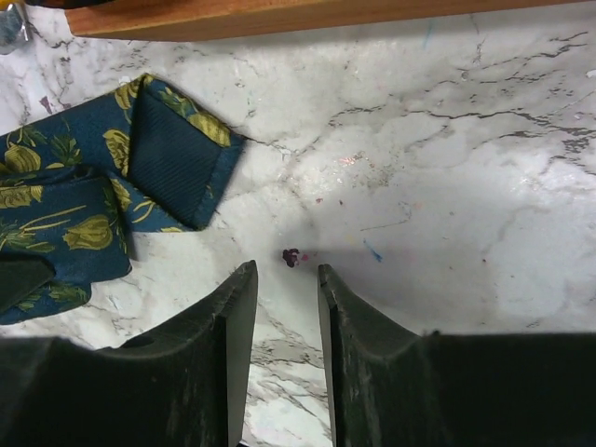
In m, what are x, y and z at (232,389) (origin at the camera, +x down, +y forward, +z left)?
(0.045, 0.100, 0.019)

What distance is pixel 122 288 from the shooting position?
221mm

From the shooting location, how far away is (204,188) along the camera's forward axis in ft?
0.502

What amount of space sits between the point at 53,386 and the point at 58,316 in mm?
291

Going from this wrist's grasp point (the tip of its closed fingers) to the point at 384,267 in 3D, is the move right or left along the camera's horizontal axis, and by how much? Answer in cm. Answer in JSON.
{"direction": "right", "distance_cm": 3.7}

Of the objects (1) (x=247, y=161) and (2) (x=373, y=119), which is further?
(1) (x=247, y=161)

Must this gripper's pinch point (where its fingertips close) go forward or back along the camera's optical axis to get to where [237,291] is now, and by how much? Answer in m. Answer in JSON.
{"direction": "back", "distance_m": 0.036}

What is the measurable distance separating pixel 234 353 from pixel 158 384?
5.4 cm

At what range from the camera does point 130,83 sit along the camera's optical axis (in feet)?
0.488

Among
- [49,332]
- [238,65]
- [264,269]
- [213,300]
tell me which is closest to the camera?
[213,300]

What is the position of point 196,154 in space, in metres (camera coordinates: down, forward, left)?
(-0.029, 0.148, 0.042)

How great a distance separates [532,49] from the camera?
95mm

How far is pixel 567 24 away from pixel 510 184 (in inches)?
1.68

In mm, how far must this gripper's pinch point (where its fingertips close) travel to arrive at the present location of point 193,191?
53

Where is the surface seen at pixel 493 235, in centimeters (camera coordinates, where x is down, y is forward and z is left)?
(0.3, 11.7, -6.2)

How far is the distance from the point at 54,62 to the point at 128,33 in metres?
0.110

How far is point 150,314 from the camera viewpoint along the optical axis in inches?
8.60

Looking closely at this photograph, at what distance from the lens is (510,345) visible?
3.3 centimetres

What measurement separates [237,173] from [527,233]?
107 millimetres

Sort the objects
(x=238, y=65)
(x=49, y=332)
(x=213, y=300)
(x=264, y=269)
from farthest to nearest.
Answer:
(x=49, y=332) → (x=264, y=269) → (x=238, y=65) → (x=213, y=300)

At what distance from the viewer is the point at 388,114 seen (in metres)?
0.117

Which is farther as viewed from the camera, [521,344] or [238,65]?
[238,65]

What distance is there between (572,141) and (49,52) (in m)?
0.216

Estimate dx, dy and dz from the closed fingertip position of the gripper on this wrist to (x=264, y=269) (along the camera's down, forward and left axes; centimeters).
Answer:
(0.0, 1.6, 1.1)

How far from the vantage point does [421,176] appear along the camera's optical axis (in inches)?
4.73

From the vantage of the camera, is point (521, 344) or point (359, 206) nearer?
point (521, 344)

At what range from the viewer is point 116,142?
161 mm
